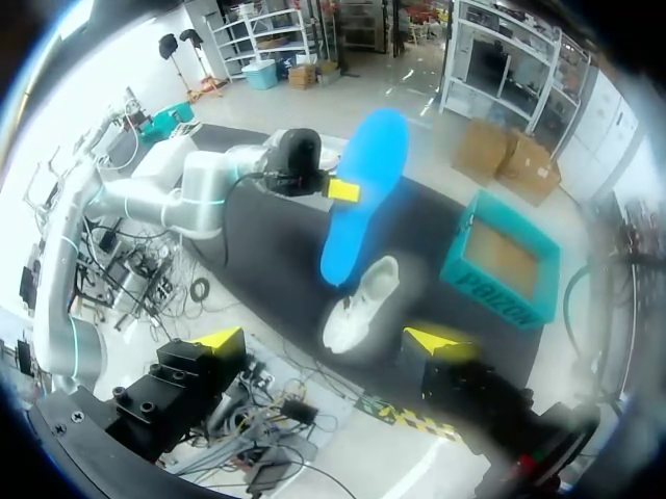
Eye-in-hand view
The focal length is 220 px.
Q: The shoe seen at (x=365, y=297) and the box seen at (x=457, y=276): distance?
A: about 11.6 inches
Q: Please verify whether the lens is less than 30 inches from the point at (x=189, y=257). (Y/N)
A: N
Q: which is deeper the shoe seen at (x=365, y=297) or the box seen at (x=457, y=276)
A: the box
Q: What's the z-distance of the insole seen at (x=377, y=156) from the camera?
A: about 9.5 inches
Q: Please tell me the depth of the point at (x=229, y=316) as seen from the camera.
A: about 55.4 inches
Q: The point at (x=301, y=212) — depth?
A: about 30.1 inches
